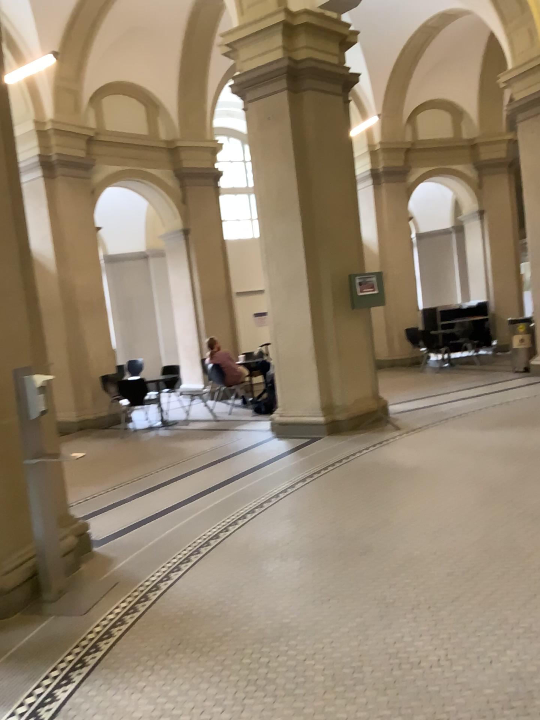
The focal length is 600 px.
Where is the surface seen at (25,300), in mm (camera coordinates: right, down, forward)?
(-1562, -362, 3824)

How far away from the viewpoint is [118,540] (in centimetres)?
425

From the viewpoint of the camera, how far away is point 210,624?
2.95 m

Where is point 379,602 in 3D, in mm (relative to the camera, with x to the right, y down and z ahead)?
(536, 1204, 2969)

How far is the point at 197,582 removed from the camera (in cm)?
343

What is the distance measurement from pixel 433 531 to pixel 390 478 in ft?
3.90

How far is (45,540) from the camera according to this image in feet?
11.3

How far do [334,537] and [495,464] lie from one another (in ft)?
6.08

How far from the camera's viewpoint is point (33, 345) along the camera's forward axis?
3920mm

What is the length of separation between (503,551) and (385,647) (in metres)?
1.14

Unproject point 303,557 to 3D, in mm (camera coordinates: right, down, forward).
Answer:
(196, 1193, 3607)

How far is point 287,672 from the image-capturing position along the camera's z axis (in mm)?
2484

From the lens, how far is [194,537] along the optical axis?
414 cm

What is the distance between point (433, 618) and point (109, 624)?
5.26 ft

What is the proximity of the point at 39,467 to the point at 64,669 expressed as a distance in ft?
3.74

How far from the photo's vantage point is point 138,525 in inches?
177

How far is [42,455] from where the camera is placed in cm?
368
